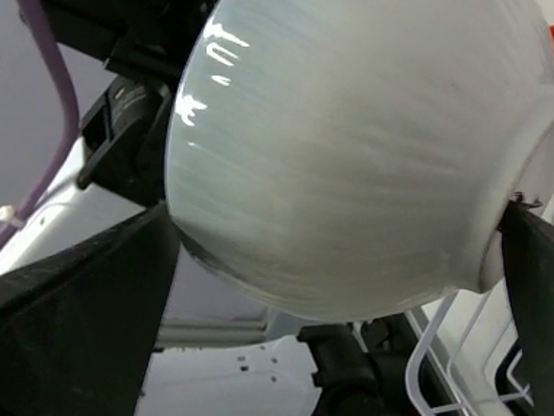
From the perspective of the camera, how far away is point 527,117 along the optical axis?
11.5 centimetres

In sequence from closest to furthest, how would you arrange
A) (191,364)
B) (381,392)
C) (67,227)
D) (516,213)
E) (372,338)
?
(516,213) → (67,227) → (191,364) → (381,392) → (372,338)

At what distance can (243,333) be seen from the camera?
2.947ft

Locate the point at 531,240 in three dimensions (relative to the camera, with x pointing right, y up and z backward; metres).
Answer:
(0.054, -0.007, -0.116)

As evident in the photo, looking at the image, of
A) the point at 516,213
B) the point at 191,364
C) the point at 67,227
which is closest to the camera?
the point at 516,213

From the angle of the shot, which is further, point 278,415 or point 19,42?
point 19,42

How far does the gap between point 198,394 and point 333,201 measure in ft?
1.370

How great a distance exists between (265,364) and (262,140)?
44.0cm

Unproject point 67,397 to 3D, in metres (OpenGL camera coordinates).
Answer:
(-0.034, -0.031, -0.103)

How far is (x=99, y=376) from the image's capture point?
0.114 m

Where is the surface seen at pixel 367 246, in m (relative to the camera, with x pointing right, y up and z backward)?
(0.019, -0.008, -0.120)

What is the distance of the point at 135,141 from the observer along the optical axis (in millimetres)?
316

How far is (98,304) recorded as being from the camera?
0.112 m

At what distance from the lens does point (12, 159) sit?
659mm

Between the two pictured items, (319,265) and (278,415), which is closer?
(319,265)

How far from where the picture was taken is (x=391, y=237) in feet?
0.392

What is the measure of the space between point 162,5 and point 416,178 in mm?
207

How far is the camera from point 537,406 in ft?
0.374

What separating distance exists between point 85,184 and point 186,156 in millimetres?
221

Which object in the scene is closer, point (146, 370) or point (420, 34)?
point (420, 34)

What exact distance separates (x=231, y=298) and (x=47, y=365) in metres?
0.803

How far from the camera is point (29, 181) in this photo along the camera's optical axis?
2.228ft
